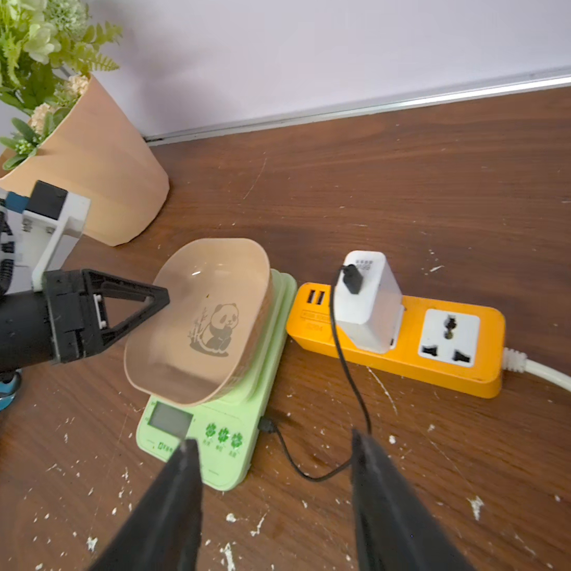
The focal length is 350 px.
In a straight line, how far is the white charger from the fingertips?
About 14.2 cm.
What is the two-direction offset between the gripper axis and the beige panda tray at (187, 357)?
7.8 cm to the left / 14.3 cm down.
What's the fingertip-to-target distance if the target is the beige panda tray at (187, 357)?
About 26.0 cm.
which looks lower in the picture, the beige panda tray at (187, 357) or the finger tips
The finger tips.
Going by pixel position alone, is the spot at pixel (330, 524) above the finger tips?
No.
